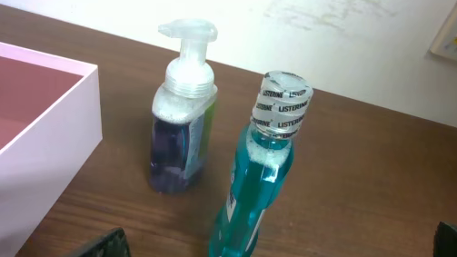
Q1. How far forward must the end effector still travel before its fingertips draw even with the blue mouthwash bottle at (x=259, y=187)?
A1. approx. 8.6 centimetres

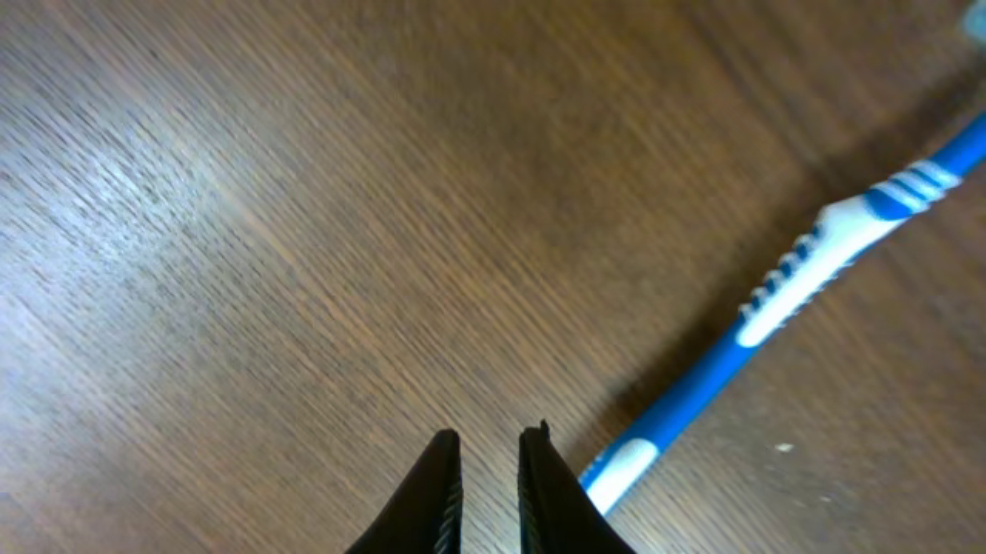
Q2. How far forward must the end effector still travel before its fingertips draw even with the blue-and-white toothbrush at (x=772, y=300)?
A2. approx. 2.4 centimetres

